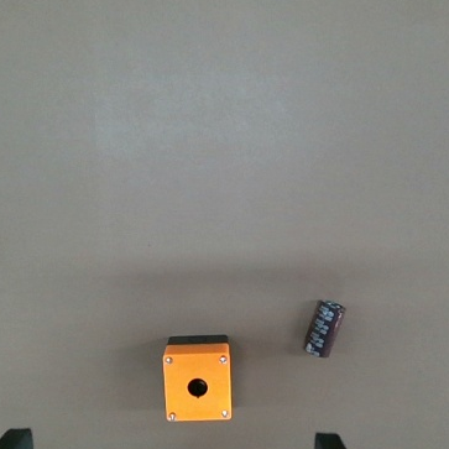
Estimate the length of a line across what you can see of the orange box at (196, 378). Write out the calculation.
True span ≈ 7.2 cm
Edge pixels: (164, 379), (231, 377)
Span in the image = √((231 - 164)² + (379 - 377)²) = 67 px
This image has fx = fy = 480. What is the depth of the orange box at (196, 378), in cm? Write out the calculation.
Distance from the camera = focal length · true span / span in the image = 480 · 7.2 / 67 = 51.6 cm
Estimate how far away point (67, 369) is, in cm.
58.3
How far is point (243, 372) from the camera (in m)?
0.582
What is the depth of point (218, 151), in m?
0.531
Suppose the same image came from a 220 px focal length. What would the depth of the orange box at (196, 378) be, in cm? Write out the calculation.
Distance from the camera = focal length · true span / span in the image = 220 · 7.2 / 67 = 23.6 cm
